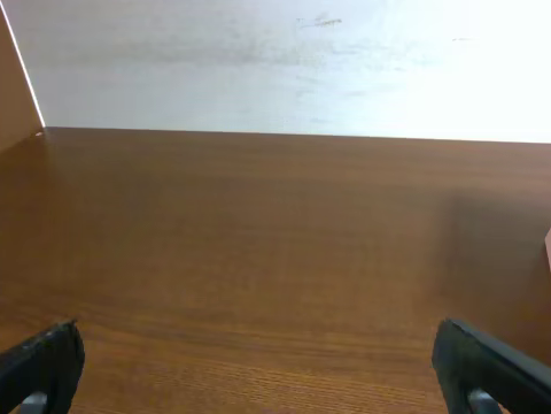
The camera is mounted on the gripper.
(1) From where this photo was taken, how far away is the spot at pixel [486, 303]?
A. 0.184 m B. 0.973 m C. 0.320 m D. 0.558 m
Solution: C
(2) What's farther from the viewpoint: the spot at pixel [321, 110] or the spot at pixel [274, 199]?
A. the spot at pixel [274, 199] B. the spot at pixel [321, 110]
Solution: B
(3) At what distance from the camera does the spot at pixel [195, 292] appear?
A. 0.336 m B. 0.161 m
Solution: A
